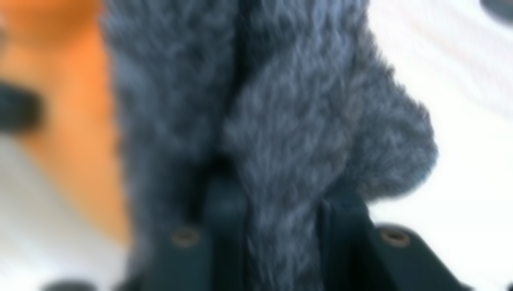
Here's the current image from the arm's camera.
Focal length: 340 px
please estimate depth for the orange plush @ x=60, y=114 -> It's 11.5 cm away.
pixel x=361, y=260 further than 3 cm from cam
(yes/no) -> Yes.
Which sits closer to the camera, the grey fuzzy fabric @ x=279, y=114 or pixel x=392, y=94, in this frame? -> the grey fuzzy fabric @ x=279, y=114
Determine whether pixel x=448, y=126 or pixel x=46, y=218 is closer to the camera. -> That's pixel x=46, y=218.
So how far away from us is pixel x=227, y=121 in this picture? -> Somewhere near 7.9 cm.
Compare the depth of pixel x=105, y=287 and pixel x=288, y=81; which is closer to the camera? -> Pixel x=288, y=81, by the look of it.
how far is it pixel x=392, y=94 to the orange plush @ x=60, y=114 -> Close to 10.7 cm.
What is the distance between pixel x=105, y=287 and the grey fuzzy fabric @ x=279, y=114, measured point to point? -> I'd say 15.5 cm.
